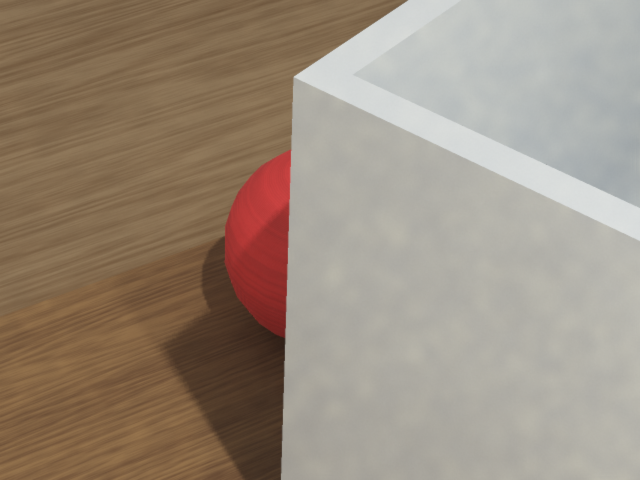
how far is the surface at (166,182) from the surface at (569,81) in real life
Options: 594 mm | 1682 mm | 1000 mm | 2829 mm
1682 mm
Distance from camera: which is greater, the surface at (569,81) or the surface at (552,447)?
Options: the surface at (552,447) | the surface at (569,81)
the surface at (569,81)
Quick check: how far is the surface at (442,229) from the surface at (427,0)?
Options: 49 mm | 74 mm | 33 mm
74 mm
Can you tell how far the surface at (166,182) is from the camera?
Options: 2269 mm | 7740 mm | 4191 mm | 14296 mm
2269 mm
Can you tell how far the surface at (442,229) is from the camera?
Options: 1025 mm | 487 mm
487 mm
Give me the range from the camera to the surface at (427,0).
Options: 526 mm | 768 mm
526 mm
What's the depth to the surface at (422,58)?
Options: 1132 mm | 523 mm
523 mm
